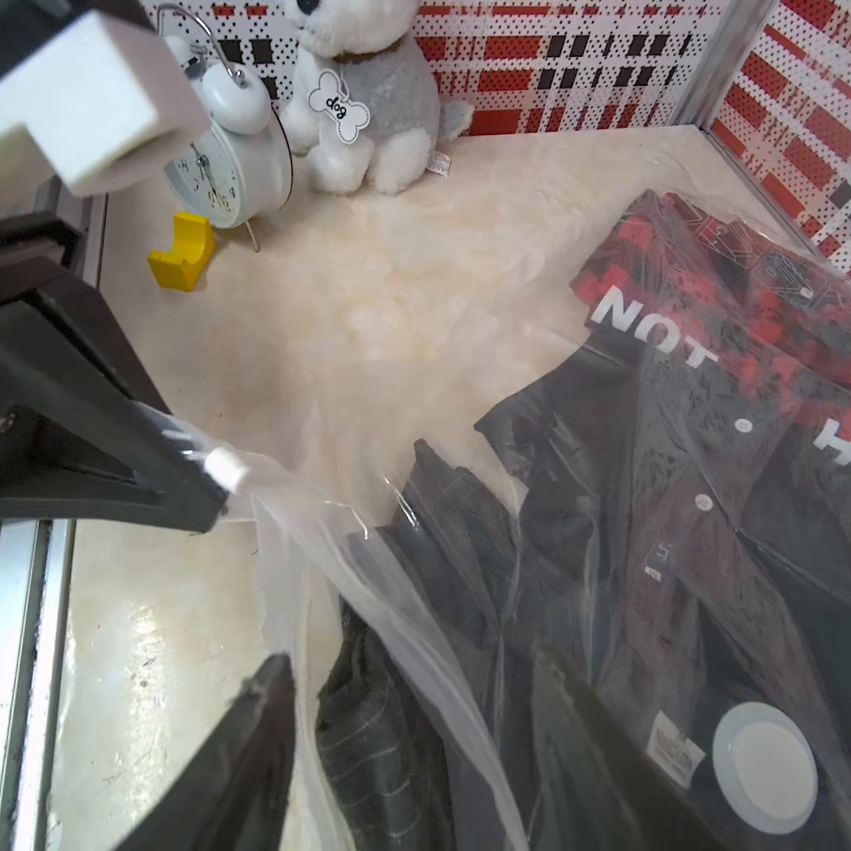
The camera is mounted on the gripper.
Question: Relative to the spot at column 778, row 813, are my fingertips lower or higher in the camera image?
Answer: Higher

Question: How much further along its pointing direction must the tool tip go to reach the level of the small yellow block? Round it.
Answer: 38 cm

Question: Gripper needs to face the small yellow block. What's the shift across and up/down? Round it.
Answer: Left 20 cm; up 2 cm

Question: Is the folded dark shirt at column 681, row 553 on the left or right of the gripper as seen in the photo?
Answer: Right

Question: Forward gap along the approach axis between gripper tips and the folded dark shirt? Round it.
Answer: 18 cm

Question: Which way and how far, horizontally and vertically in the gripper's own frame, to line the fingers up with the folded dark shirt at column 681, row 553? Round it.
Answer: Right 17 cm; down 12 cm

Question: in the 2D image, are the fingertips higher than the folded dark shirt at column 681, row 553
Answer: No

